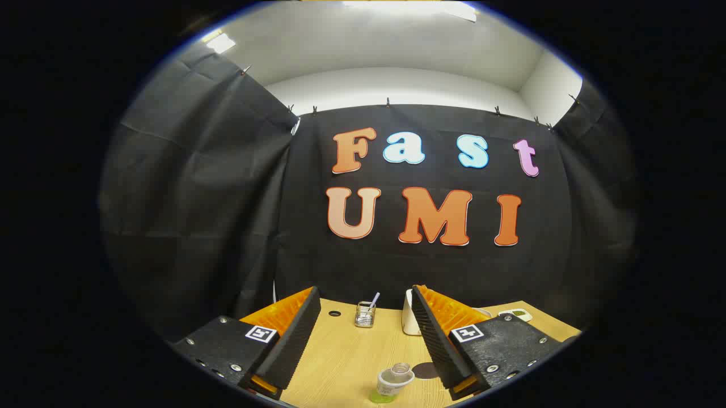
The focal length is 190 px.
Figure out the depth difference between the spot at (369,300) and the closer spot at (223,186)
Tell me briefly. by 8.5 inches
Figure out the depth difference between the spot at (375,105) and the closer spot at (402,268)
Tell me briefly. by 10.7 inches
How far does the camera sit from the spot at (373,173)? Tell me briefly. Roughly 39.1 inches from the viewpoint.
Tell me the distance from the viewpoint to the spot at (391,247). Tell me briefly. Looks like 35.1 inches.
